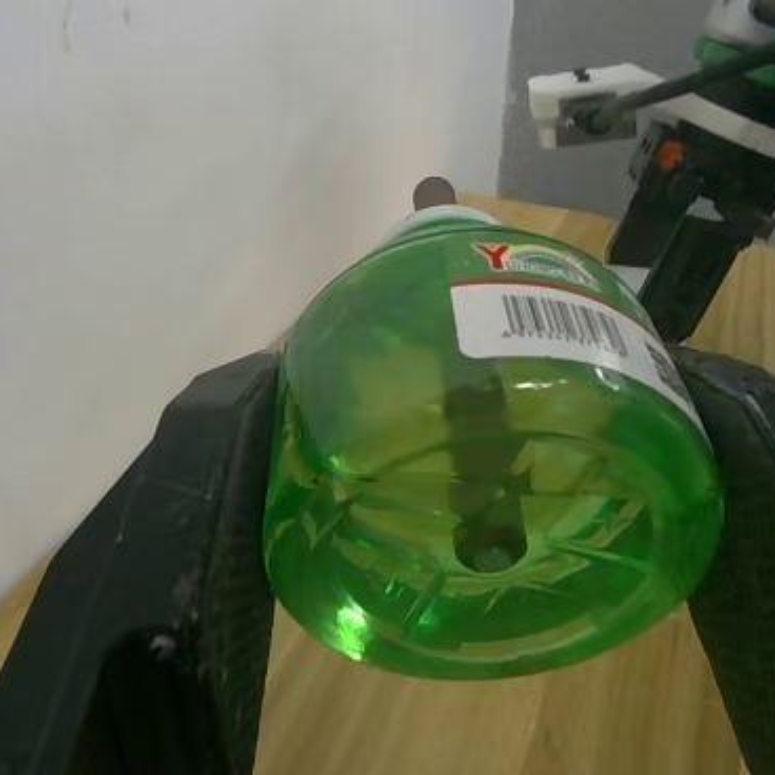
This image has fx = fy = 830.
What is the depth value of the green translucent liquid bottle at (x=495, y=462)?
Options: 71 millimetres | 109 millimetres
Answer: 71 millimetres
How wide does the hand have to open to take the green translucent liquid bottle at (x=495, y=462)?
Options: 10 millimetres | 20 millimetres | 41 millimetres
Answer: 41 millimetres
